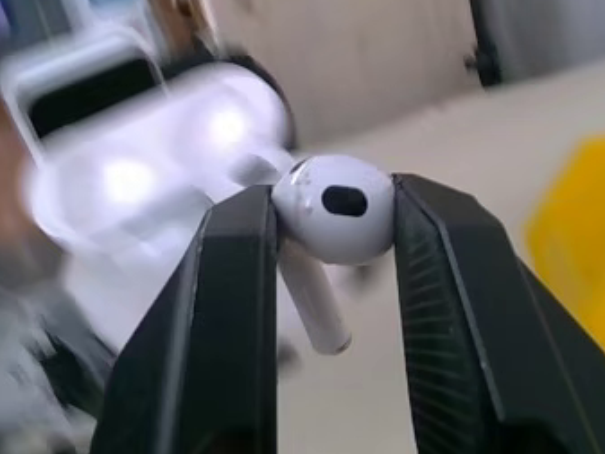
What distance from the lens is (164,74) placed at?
20.6 centimetres

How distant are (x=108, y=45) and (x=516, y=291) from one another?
6.52 inches

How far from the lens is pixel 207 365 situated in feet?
0.208

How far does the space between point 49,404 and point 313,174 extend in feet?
0.788

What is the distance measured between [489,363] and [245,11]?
1036mm

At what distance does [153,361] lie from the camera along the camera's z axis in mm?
66

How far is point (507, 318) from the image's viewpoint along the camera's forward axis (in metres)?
0.067

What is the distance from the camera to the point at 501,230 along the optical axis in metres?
0.079

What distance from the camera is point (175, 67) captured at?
20.8 centimetres

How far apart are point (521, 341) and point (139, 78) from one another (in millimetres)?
162

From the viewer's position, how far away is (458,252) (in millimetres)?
74

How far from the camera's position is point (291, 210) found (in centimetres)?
9.7

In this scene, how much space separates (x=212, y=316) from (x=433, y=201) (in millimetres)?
33

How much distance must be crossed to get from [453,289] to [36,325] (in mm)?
266

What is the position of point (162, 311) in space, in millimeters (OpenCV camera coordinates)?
(-14, 8, 71)

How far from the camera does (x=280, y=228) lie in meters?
0.098

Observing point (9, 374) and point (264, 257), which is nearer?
point (264, 257)

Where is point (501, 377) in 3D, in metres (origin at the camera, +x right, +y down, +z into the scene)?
(0.017, 0.013, 0.062)

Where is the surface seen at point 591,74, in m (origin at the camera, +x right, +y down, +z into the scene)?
(0.346, -0.183, 0.837)
